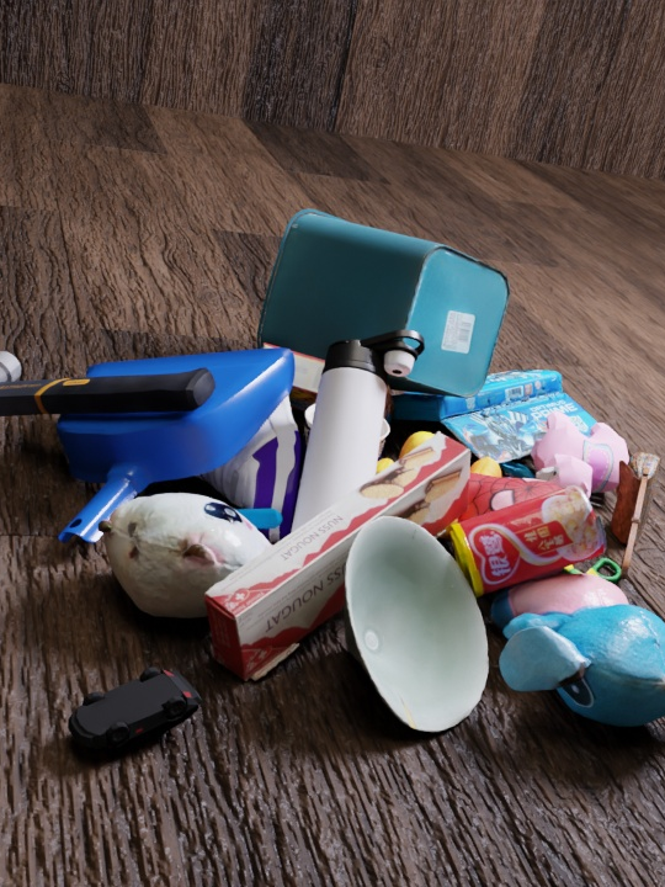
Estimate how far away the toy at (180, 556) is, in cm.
94.9
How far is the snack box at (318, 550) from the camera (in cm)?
93.5
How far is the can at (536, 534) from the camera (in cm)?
98.8
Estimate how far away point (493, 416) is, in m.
1.366
